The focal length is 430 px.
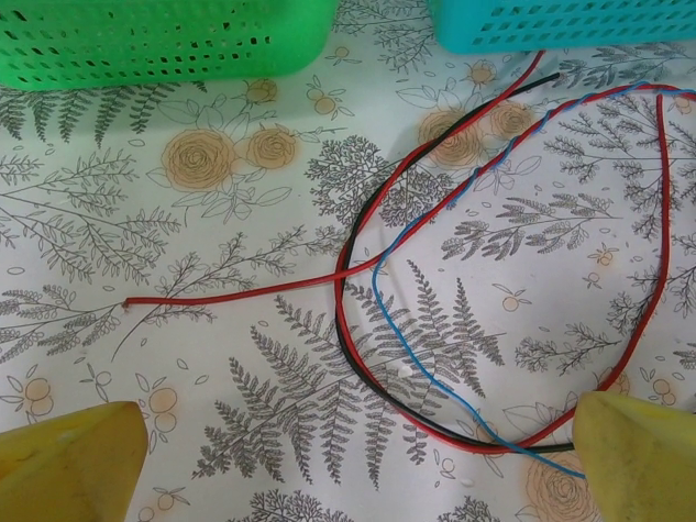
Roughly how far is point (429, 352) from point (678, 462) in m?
0.153

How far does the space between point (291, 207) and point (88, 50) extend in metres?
0.124

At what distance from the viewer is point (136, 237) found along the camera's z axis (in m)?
0.224

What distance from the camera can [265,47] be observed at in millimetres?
223

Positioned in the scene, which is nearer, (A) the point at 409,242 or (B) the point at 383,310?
(B) the point at 383,310

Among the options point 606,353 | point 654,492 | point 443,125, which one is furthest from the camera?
point 443,125

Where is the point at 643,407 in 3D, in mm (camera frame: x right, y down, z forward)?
(58, 28, 82)

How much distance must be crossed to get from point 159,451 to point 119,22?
0.194m

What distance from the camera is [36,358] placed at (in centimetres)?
20.2

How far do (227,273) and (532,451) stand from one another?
0.175 metres

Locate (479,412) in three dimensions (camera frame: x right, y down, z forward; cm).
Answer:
(6.5, 7.5, 20.9)

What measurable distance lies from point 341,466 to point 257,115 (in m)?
0.195

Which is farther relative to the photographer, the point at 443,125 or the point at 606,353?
the point at 443,125

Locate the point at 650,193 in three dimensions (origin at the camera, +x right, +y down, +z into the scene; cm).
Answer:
(18.2, -4.0, 25.4)

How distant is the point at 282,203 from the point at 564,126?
0.182 meters

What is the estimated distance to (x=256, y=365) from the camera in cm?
20.8

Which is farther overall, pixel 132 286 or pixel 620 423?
pixel 132 286

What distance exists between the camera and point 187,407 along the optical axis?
0.200 m

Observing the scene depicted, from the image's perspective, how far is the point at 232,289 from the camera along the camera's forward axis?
0.219 m

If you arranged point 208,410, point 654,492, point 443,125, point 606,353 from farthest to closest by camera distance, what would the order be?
point 443,125
point 606,353
point 208,410
point 654,492

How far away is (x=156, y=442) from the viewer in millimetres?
195

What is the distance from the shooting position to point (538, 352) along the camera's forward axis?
220 mm

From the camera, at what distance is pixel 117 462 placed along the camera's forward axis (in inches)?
3.35
